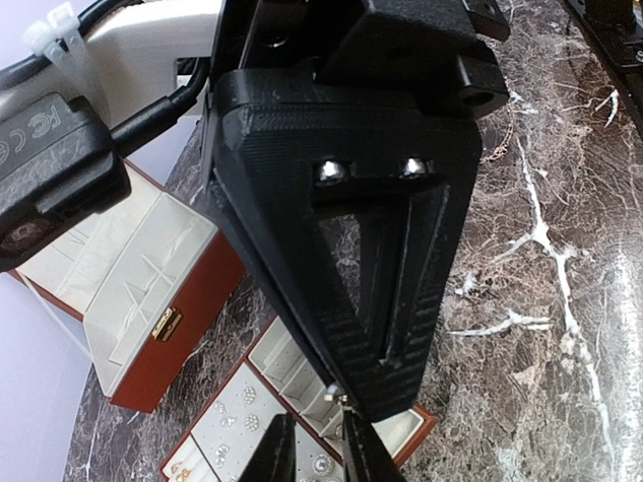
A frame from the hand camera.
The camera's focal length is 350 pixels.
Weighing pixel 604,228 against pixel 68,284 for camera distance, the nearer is pixel 604,228.
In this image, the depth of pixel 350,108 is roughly 2.7 inches.
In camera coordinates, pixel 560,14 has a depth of 12.3 inches.
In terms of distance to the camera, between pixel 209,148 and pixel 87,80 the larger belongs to pixel 209,148.
